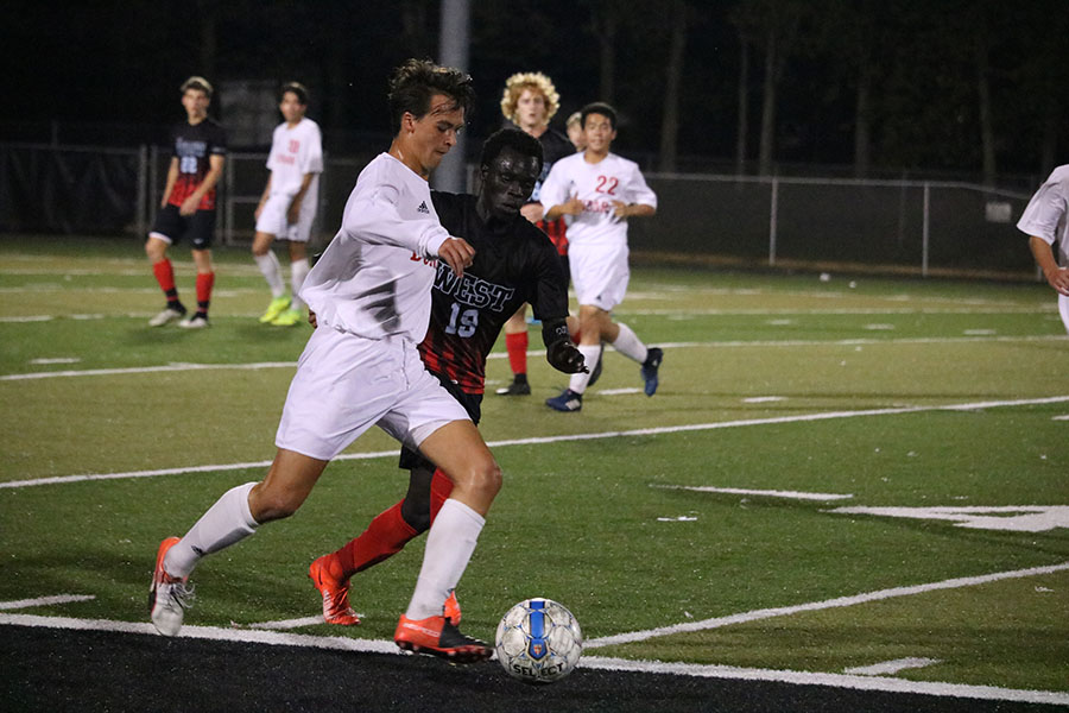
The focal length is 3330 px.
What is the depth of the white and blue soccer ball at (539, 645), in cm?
1043.0
